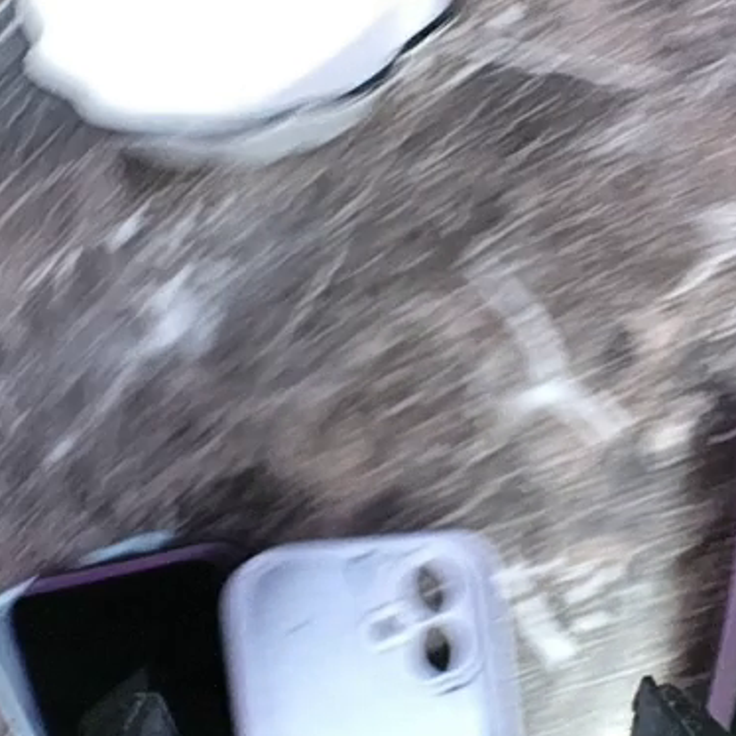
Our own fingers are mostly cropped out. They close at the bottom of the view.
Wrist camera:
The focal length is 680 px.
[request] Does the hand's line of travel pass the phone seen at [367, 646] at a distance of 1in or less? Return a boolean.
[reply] False
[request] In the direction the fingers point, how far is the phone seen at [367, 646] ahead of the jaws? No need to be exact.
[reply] 0.07m.
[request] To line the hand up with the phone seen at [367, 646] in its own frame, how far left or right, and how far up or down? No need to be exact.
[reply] Left: 0.01m and down: 0.06m.
